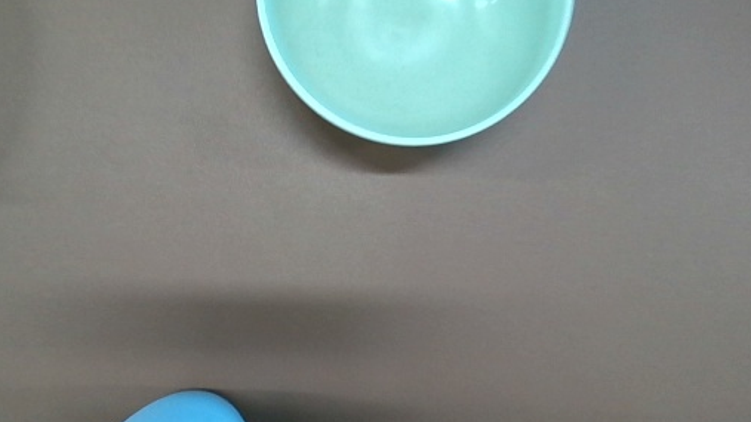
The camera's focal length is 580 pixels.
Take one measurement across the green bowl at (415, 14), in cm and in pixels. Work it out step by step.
True size ≈ 13.1 cm
Edge pixels: (259, 20), (571, 20)
Size in pixels = 571 − 259 = 312 px
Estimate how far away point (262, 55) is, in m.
0.294
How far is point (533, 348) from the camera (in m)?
0.307
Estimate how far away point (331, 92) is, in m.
0.274
